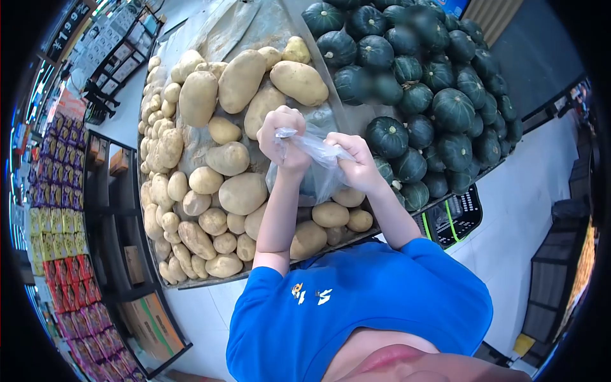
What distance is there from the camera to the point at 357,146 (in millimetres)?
221

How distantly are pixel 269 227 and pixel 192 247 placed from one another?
0.301 metres

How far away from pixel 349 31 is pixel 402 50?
144 mm

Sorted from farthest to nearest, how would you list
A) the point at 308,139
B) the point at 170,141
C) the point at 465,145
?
the point at 170,141 → the point at 465,145 → the point at 308,139

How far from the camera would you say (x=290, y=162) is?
0.210 m

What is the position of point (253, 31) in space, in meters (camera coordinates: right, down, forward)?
(-0.142, -0.401, 0.387)

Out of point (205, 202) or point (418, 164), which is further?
point (205, 202)

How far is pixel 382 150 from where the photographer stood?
0.402 metres

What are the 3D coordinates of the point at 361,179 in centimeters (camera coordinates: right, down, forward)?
(6.6, -0.4, 23.4)

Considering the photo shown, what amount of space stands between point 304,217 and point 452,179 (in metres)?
0.427

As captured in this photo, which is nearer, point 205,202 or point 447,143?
point 447,143

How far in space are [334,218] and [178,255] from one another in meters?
0.491

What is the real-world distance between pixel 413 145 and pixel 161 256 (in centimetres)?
90.2

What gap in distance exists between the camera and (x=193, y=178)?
0.412 meters

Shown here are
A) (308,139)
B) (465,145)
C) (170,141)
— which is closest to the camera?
(308,139)

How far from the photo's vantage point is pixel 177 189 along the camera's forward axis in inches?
16.81

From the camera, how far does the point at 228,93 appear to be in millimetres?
357

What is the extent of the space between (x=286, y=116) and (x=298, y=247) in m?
0.347

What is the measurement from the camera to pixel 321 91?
0.386 m

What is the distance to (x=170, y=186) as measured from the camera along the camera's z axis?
0.427m

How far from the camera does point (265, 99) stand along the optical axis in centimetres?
38.2

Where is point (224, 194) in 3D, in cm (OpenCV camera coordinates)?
(-18.9, 2.6, 41.4)
